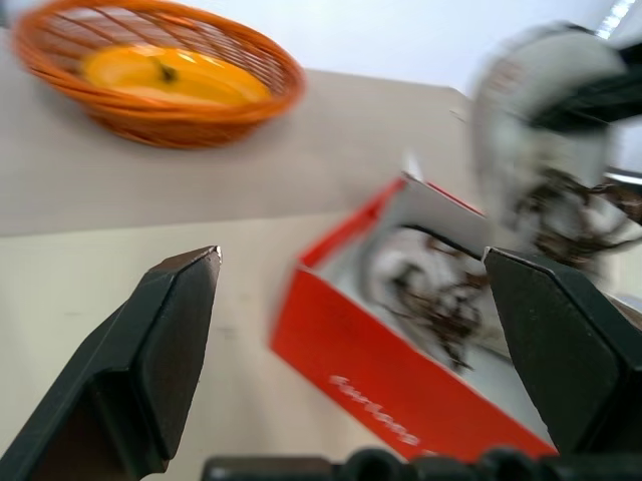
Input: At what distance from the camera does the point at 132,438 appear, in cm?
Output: 6.4 cm
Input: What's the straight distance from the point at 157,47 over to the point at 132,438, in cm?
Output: 47.8 cm
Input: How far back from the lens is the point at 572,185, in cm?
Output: 19.2 cm
